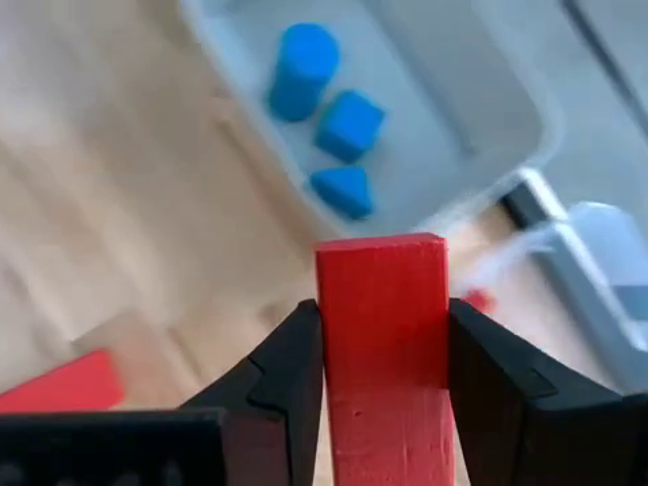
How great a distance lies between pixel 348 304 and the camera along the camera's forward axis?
0.09 metres

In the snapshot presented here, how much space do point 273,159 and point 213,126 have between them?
0.04 metres

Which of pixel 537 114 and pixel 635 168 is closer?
pixel 537 114

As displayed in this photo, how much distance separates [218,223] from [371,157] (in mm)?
111

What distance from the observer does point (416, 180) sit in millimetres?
303

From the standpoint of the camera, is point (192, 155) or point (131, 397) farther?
point (192, 155)

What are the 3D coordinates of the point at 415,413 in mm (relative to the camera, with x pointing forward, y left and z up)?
(96, -20, -38)

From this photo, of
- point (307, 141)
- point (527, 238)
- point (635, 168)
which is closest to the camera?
point (307, 141)

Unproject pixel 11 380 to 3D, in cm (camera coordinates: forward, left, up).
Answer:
(23.3, 16.4, -7.2)

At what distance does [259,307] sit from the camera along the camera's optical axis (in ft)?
0.89

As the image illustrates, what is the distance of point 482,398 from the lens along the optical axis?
0.246 feet

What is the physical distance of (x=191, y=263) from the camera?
0.867ft

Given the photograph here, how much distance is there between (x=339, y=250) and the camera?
0.305 feet

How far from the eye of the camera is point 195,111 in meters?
0.28

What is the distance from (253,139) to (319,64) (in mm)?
76

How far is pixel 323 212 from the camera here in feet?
0.88

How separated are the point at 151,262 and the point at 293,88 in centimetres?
12.9

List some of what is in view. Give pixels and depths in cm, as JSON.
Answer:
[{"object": "white bin", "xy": [439, 150], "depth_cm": 31.0}, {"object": "red block", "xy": [381, 289], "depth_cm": 9.4}]
